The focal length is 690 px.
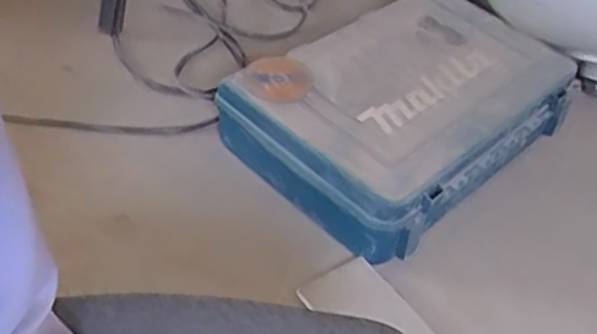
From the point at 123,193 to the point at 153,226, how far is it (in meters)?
0.06

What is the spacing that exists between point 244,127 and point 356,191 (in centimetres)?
18.1

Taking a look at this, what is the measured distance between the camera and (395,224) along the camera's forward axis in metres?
0.75

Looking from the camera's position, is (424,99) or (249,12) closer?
(424,99)

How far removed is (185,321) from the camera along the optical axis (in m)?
0.41

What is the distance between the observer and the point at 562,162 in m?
1.02

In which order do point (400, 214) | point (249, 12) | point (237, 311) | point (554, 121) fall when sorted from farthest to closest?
1. point (249, 12)
2. point (554, 121)
3. point (400, 214)
4. point (237, 311)

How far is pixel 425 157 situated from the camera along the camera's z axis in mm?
794

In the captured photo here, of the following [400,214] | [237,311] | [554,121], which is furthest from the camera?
[554,121]

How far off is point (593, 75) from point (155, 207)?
0.69 metres

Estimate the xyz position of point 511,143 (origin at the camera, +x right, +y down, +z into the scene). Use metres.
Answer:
(0.272, -0.030, 0.868)

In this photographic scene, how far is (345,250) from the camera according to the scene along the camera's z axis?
82.5 cm

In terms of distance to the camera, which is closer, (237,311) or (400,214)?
(237,311)

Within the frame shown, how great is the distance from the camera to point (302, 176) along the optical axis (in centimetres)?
81.6

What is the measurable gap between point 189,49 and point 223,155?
0.21m

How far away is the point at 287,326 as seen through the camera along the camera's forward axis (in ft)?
1.37

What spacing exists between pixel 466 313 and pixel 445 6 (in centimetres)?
46.1

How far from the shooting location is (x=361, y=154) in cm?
78.9

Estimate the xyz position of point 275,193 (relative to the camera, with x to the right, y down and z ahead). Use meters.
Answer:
(-0.030, 0.034, 0.880)

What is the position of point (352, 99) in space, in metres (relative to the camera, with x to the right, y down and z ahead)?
(0.067, -0.084, 0.856)

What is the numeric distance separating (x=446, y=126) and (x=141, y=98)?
17.06 inches

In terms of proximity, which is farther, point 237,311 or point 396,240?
point 396,240

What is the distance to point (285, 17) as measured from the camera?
1149mm
